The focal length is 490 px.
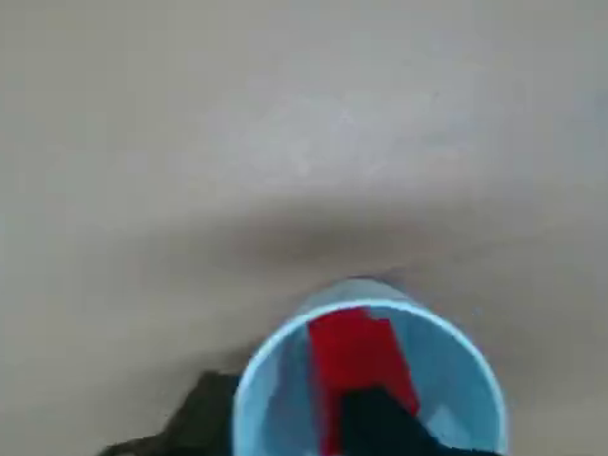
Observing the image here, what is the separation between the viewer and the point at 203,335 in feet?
0.72

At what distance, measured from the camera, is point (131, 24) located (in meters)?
0.21

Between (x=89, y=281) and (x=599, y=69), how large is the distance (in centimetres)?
23.7

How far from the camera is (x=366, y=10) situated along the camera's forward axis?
0.20m

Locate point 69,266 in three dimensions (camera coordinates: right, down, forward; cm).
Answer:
(-10.3, 1.7, 22.1)

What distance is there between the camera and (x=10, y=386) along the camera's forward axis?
0.747ft

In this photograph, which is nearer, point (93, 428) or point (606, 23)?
point (606, 23)

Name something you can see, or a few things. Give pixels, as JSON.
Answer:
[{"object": "red block", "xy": [356, 358]}]

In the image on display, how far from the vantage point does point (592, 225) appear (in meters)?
0.20

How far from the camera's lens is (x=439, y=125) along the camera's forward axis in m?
0.20

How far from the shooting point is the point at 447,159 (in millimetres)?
206

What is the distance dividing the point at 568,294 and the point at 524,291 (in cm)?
1.9

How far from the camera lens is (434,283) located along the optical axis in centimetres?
21.1

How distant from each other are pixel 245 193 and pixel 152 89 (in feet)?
0.19

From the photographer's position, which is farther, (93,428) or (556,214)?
(93,428)

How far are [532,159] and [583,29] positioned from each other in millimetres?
57

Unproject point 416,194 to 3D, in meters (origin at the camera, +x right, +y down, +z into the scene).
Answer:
(0.048, -0.014, 0.208)
